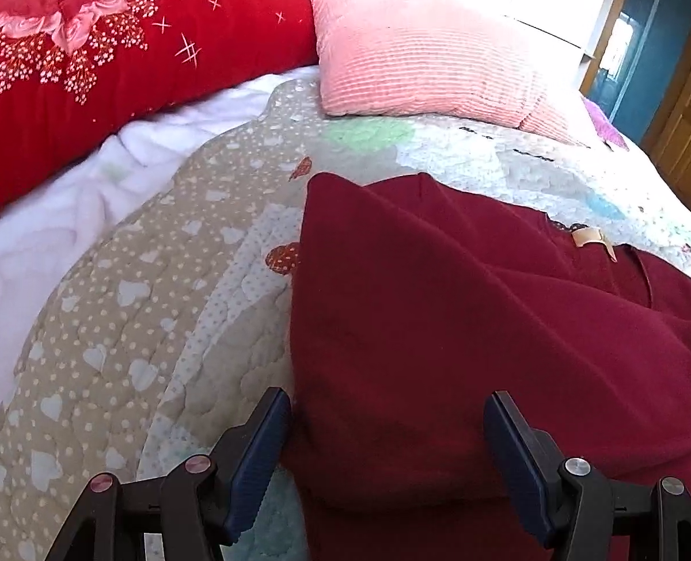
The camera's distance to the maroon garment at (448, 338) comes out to 13.3 centimetres.
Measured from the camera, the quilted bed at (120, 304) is 15.4 centimetres away.
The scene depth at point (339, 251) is 16.2 centimetres.
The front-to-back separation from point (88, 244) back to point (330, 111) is 14.2 centimetres.
